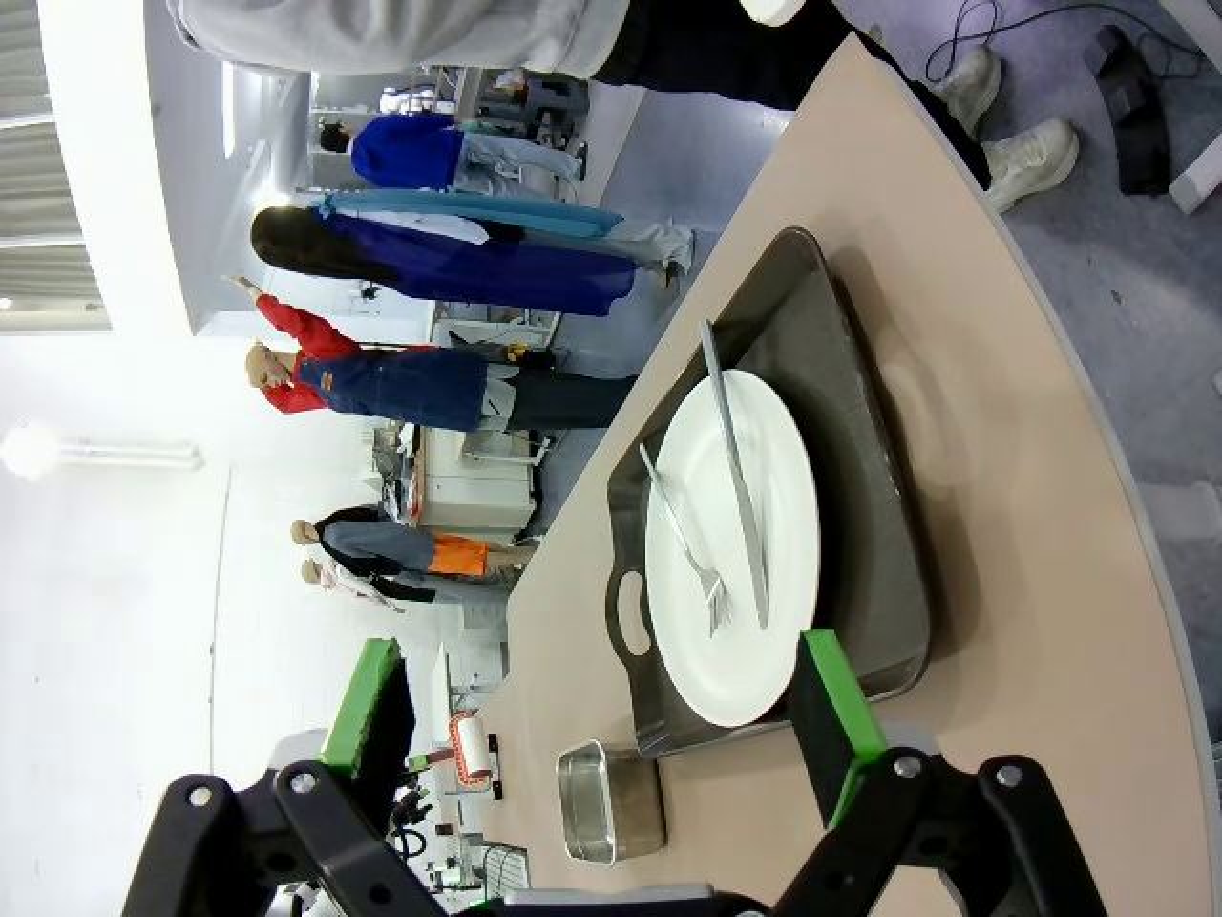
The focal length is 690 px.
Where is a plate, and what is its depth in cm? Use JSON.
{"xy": [732, 673], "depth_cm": 48.0}
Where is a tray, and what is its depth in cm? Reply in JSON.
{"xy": [787, 329], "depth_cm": 45.4}
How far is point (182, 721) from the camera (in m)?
3.96
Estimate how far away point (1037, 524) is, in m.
0.27
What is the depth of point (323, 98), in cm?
410.3
